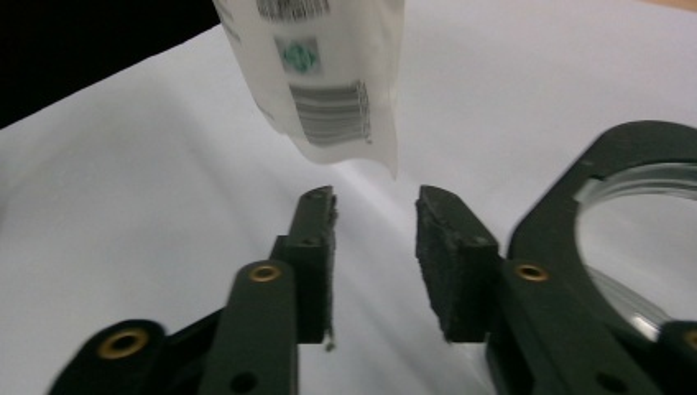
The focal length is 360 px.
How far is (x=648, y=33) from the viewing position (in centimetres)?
25.8

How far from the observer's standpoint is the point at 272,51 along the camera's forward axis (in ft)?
0.39

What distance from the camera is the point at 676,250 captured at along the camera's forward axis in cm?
15.9

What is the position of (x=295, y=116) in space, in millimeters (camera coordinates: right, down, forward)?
(-21, -32, 142)

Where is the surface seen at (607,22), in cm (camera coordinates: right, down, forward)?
(20.1, -13.6, 27.5)

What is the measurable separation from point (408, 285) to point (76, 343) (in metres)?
0.17

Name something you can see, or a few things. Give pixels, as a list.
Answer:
- clear lens (632,204)

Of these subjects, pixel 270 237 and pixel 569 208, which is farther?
pixel 270 237

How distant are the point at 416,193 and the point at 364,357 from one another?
0.306ft

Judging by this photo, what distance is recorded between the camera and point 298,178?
228 mm

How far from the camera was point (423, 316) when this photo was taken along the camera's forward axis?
0.529 ft

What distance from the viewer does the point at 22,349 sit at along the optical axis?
0.19 metres

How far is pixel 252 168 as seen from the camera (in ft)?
0.79

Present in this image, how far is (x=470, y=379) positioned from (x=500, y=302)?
9.3 cm

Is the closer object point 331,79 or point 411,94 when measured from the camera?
point 331,79

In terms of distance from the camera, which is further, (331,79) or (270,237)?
(270,237)

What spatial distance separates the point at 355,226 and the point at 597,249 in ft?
0.38

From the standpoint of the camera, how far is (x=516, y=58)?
26.6cm
